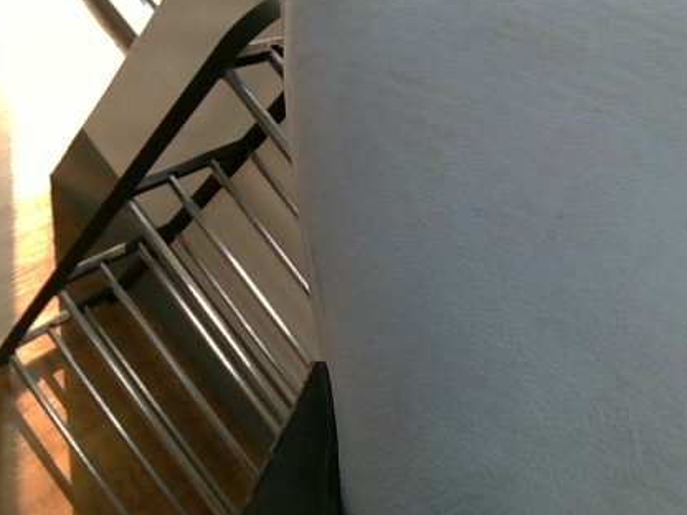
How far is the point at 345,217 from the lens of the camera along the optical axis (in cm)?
7.9

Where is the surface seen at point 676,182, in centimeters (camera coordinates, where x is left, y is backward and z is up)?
(-3.7, -7.5, 0.8)

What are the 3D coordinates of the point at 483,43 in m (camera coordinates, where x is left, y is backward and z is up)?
(-0.018, -0.087, 0.028)

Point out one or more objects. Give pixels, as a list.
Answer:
- rack (167, 327)

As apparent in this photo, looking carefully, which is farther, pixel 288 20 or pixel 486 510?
pixel 288 20

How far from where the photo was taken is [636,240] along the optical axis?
7.2cm

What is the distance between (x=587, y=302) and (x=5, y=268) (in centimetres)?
75.9

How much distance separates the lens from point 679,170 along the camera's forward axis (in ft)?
0.25

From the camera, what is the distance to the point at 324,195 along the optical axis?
0.268 feet

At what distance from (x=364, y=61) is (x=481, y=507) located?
0.06 meters

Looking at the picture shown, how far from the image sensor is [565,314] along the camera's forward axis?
69 millimetres

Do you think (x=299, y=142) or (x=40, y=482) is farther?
(x=40, y=482)

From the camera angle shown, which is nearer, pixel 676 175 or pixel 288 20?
pixel 676 175

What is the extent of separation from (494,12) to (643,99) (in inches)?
0.92

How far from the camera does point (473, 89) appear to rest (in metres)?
0.08

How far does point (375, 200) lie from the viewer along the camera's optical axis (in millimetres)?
78

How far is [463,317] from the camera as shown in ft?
0.23

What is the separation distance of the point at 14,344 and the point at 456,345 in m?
0.63
